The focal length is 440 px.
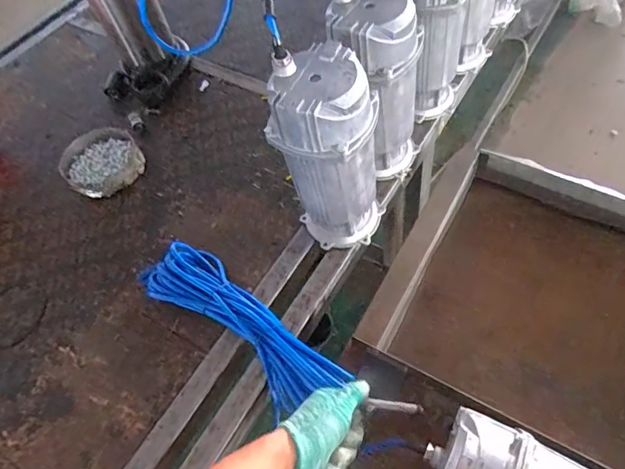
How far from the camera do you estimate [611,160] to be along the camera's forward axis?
172.1cm

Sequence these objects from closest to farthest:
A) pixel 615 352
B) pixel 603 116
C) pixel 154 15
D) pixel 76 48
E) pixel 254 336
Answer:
pixel 254 336 < pixel 615 352 < pixel 154 15 < pixel 76 48 < pixel 603 116

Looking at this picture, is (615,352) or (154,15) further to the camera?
(154,15)

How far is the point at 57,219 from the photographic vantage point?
858 mm

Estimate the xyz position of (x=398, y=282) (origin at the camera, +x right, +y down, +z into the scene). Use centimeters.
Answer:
(13.6, 7.5, 68.0)

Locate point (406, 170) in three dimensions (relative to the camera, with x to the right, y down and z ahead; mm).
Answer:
(176, -119, 806)

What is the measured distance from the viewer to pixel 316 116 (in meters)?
0.489

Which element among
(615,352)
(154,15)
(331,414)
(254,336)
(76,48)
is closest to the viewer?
(331,414)

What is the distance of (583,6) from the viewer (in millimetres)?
2087

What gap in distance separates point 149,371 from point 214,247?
0.719 ft

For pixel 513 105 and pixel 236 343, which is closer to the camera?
pixel 236 343

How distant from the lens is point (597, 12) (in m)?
2.086

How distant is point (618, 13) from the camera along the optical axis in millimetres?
2077

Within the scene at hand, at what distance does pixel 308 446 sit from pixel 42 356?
482 mm

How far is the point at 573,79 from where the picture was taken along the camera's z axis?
186.7cm

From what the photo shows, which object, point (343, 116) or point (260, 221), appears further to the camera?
point (260, 221)

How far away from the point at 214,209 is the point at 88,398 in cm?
35.0

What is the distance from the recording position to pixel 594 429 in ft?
2.292

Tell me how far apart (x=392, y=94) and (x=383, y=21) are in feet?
0.333

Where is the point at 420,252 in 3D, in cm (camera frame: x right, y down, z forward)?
(17.7, 2.9, 70.3)

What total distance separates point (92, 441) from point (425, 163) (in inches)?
30.28

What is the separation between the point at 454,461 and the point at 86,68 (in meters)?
1.138

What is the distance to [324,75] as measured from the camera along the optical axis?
1.688 feet
